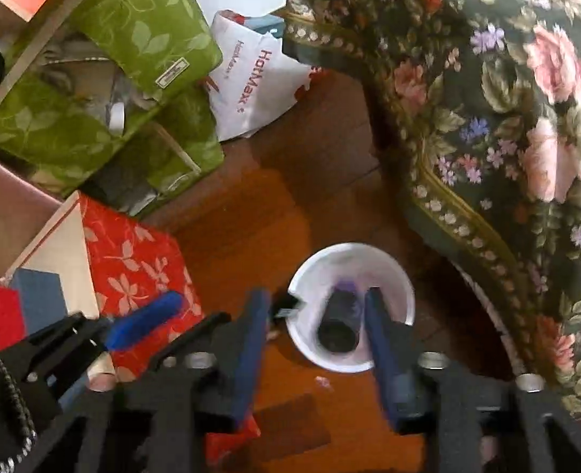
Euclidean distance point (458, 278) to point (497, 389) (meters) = 0.570
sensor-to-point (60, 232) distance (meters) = 0.505
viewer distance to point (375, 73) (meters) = 0.330
